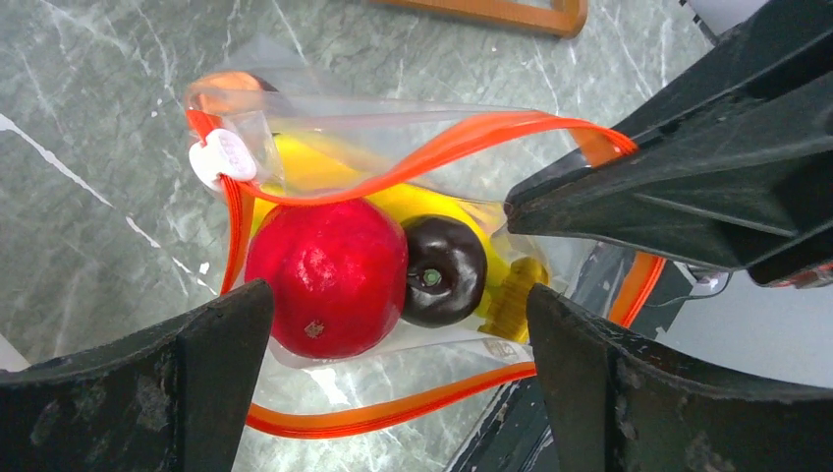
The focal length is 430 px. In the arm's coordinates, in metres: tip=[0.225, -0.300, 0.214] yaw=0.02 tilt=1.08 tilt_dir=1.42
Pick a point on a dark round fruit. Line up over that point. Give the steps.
Dark round fruit: pixel (443, 283)
Spot straight below the gripper: (386, 290)
Gap right in the picture ~ 0.033 m
Gap up in the picture ~ 0.005 m
Picture right, in the arm's axes = (cos(yaw), sin(yaw)) = (cos(0.02), sin(0.02)) = (1.000, 0.020)
Picture up, in the arm's axes = (-sin(yaw), cos(yaw)) = (-0.020, 1.000)
Move = gap right * picture right + gap up * picture up = 0.033 * (1.000, 0.020) + 0.005 * (-0.020, 1.000) = (0.033, 0.006) m
Goal = tip + move = (0.225, -0.300) + (0.033, 0.006) = (0.258, -0.294) m
Distance to move = sqrt(0.033**2 + 0.006**2) = 0.034 m
Lined up already (within 0.02 m)? 0.034 >= 0.02, so no
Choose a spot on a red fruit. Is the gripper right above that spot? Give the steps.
Red fruit: pixel (325, 276)
Spot straight below the gripper: (386, 290)
Gap right in the picture ~ -0.024 m
Gap up in the picture ~ 0.004 m
Picture right, in the arm's axes = (cos(yaw), sin(yaw)) = (cos(0.02), sin(0.02)) = (1.000, 0.020)
Picture up, in the arm's axes = (-sin(yaw), cos(yaw)) = (-0.020, 1.000)
Move = gap right * picture right + gap up * picture up = -0.024 * (1.000, 0.020) + 0.004 * (-0.020, 1.000) = (-0.024, 0.004) m
Goal = tip + move = (0.225, -0.300) + (-0.024, 0.004) = (0.201, -0.296) m
Distance to move = sqrt((-0.024)**2 + 0.004**2) = 0.024 m
Lined up (within 0.02 m)? 0.024 >= 0.02, so no
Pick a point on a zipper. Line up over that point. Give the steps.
Zipper: pixel (431, 158)
Spot straight below the gripper: (386, 290)
Gap right in the picture ~ -0.003 m
Gap up in the picture ~ 0.033 m
Picture right, in the arm's axes = (cos(yaw), sin(yaw)) = (cos(0.02), sin(0.02)) = (1.000, 0.020)
Picture up, in the arm's axes = (-sin(yaw), cos(yaw)) = (-0.020, 1.000)
Move = gap right * picture right + gap up * picture up = -0.003 * (1.000, 0.020) + 0.033 * (-0.020, 1.000) = (-0.004, 0.033) m
Goal = tip + move = (0.225, -0.300) + (-0.004, 0.033) = (0.221, -0.267) m
Distance to move = sqrt((-0.004)**2 + 0.033**2) = 0.033 m
Lined up already (within 0.02 m)? 0.033 >= 0.02, so no
